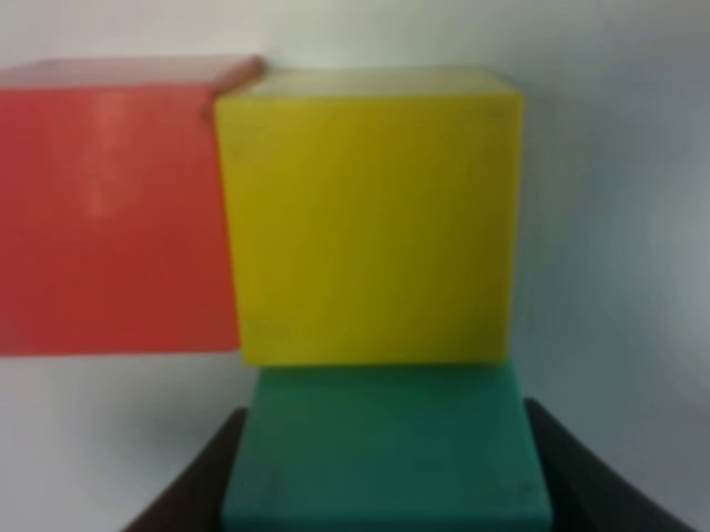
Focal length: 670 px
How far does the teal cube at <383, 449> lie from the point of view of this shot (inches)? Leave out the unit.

3.9

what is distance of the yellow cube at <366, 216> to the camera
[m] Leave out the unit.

0.097

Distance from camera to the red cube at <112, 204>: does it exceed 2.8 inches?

yes

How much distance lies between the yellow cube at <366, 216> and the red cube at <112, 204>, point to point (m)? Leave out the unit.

0.037

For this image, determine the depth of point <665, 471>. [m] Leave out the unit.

0.096

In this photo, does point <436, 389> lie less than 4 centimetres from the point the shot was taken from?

no

